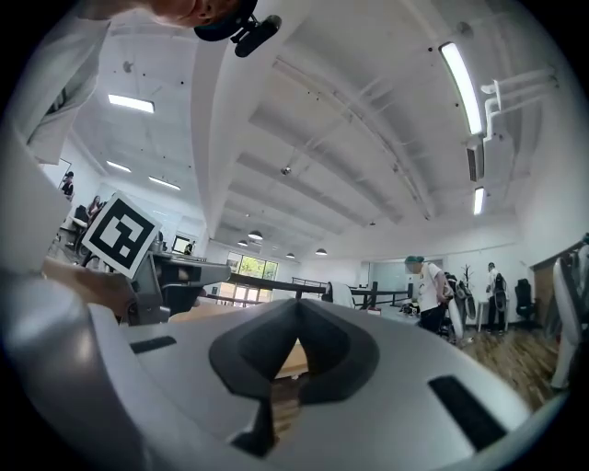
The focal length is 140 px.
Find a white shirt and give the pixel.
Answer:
(426,285)

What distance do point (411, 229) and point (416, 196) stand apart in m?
1.748

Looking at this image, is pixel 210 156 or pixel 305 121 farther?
pixel 305 121

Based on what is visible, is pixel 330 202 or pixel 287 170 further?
pixel 330 202

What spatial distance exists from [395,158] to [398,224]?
3254 millimetres

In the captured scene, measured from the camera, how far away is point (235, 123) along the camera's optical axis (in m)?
1.547

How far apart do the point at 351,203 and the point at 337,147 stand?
2.285 m

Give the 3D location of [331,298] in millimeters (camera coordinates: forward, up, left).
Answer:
(1396, -734, -359)

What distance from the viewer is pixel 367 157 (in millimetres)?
2499

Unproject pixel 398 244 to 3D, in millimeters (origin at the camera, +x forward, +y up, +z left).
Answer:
(4267, -467, -3542)

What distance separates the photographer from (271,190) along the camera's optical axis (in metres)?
4.509

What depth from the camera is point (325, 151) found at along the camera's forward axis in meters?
2.636

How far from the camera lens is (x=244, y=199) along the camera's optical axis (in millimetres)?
4950

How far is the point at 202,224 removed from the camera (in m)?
4.976

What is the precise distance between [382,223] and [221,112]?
19.008 feet

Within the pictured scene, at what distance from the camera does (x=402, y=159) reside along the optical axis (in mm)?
2118

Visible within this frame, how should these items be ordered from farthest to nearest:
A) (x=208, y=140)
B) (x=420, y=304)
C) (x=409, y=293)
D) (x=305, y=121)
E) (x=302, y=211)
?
(x=302, y=211) → (x=409, y=293) → (x=305, y=121) → (x=420, y=304) → (x=208, y=140)

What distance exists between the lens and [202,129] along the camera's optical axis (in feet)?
3.104
